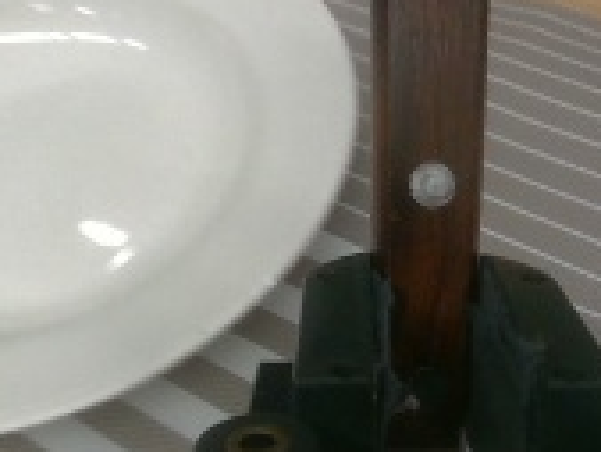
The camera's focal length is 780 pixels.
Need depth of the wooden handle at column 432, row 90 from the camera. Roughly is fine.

~8 cm.

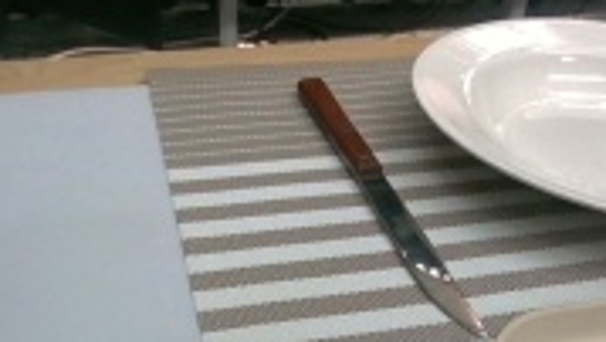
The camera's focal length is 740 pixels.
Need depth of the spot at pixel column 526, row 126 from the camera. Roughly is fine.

~39 cm.

